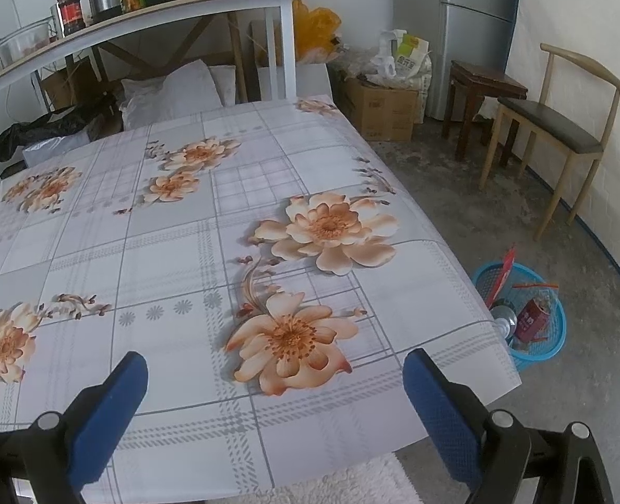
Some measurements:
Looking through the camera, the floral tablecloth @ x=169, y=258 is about 28.0 cm away.
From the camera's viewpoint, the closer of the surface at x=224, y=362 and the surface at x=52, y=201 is the surface at x=224, y=362.
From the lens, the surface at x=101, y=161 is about 44.8 cm away.
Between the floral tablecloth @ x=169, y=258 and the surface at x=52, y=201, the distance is 29.0 cm.
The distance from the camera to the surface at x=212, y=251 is 28.7 cm.
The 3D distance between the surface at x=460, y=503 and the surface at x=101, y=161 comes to 96.6 cm.
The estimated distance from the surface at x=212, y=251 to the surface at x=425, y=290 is 19.1 cm.
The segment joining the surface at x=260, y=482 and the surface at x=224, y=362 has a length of 8.7 cm.
